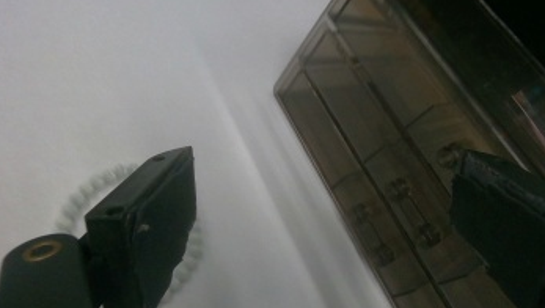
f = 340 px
Operator: How distant is pixel x=285, y=132 from the box at x=429, y=140? Report lengths in centimeters.
Robot: 9.9
Operator: Guess how far the box at x=429, y=140 is from the lens. Report lengths in centimeters.
Robot: 15.6
Operator: Now find how far pixel x=410, y=104 is from pixel x=244, y=84. Report lengths in centimeters.
Robot: 11.8
Operator: I'd like to know which is nearer the camera: pixel x=106, y=77 or pixel x=285, y=132.
Robot: pixel x=106, y=77
Operator: Pixel x=410, y=104 closer than pixel x=379, y=280? Write 1 for yes and 0 for no.
Robot: 1
Operator: I'm wondering how far pixel x=248, y=16 is from pixel x=379, y=280. Report lengths in centimeters.
Robot: 22.1
Operator: When you look at this picture and think about how far things are from the camera, which would you say is nearer, pixel x=79, y=68 or pixel x=248, y=16?
Robot: pixel x=79, y=68
Operator: please estimate depth for pixel x=244, y=84
Report lengths in centimeters.
Robot: 23.8
